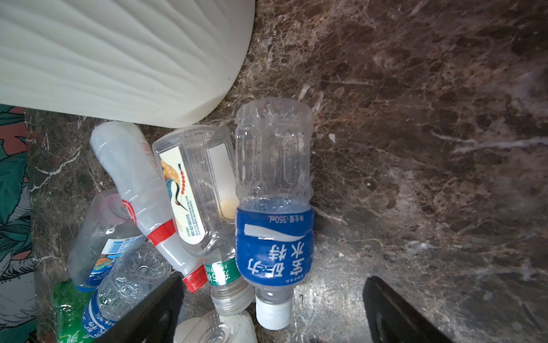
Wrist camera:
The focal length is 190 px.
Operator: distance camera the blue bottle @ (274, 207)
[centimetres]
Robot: 13.1 cm or so.
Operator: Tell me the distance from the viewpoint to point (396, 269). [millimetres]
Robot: It's 152 mm away.
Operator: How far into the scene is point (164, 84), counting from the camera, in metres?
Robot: Somewhere near 0.157 m.
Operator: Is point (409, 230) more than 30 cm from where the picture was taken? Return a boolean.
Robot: false
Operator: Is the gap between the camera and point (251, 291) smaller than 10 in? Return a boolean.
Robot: true
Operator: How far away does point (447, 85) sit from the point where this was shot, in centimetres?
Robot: Approximately 13.6 cm.
